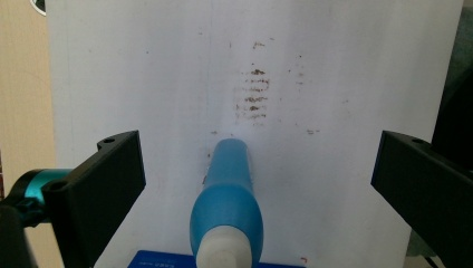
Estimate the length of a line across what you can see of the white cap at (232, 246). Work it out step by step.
Real size ≈ 2.9 cm
Edges: (200, 246), (250, 246)
Size in the image = 250 - 200 = 50 px
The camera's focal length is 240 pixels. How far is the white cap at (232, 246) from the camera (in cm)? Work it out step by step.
Depth = focal length * real size / size in the image = 240 * 2.9 / 50 = 13.9 cm
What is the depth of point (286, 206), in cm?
33.8
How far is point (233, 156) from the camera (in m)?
0.241
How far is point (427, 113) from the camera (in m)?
0.312
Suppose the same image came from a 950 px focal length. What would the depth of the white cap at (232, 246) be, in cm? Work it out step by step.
Depth = focal length * real size / size in the image = 950 * 2.9 / 50 = 55.1 cm
